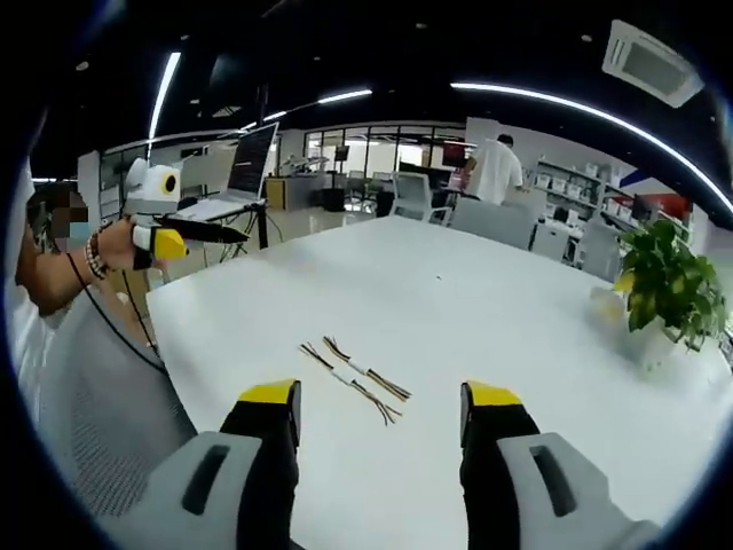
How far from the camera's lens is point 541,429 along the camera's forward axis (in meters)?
0.218

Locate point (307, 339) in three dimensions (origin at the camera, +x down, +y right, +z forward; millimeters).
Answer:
(96, -108, 367)

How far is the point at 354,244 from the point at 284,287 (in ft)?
1.115

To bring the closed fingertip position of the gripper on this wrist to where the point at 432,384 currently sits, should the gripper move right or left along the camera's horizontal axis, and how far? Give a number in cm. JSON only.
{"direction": "right", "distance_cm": 6.6}

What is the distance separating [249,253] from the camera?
673 mm

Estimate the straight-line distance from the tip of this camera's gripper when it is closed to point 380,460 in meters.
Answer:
0.153

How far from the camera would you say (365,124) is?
16.853ft

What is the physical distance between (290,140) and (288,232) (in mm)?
3595

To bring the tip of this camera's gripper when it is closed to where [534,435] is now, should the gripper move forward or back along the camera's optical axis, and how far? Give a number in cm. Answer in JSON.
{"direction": "back", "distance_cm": 7.3}

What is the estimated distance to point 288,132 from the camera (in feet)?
17.040

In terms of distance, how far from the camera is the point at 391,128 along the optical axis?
5.075 meters

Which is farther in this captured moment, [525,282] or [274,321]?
[525,282]

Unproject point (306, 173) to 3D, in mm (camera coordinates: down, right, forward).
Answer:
(-2327, -1525, 4830)

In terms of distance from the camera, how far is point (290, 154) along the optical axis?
5.328 m

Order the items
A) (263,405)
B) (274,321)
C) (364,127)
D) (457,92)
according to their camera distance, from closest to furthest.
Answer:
(263,405), (274,321), (457,92), (364,127)

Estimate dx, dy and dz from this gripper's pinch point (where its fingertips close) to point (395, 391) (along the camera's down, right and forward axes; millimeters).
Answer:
(90, 15, 163)

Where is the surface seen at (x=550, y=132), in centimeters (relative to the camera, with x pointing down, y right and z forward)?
(-315.4, 374.8, 345.5)

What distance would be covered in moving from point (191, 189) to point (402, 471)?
5961mm

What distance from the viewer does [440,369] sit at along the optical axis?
32.9 cm

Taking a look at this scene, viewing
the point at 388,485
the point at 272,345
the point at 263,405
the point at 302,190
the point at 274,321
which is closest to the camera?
the point at 263,405

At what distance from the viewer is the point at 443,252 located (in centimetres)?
80.1

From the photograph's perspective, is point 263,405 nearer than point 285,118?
Yes

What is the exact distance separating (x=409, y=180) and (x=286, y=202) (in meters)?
3.127

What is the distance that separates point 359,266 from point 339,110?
240.10 inches

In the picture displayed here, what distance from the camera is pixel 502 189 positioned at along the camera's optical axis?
2.106 m

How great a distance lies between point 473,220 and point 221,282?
3.880ft

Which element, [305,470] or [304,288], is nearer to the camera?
[305,470]
